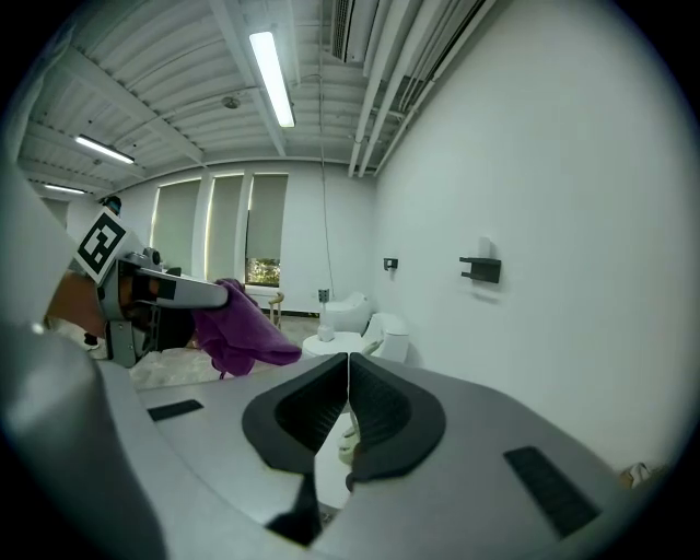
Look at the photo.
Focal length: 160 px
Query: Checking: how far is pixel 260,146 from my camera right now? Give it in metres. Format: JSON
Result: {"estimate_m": 2.18}
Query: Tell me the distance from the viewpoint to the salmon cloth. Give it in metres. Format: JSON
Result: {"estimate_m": null}
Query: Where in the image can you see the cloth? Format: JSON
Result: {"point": [243, 335]}
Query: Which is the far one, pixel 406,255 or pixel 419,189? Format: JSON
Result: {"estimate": "pixel 406,255"}
